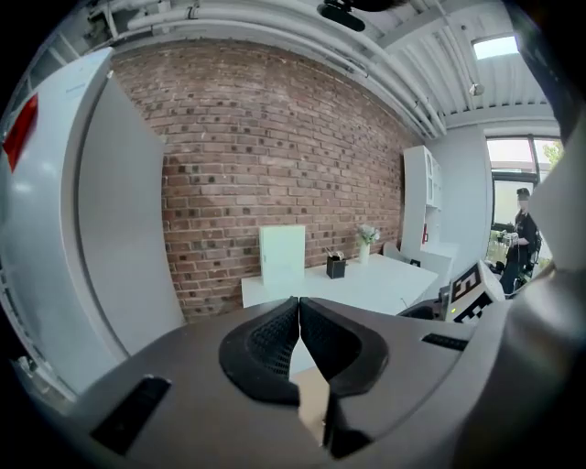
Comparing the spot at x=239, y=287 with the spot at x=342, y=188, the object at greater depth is the spot at x=342, y=188.
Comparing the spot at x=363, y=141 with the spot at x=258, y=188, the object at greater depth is the spot at x=363, y=141.
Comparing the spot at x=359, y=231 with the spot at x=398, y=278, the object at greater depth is the spot at x=359, y=231.
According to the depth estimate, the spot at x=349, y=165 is 97.7 cm from the camera.
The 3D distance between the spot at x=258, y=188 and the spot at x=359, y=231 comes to 74.7 cm.
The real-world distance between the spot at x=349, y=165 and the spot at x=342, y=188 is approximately 20.3 cm.
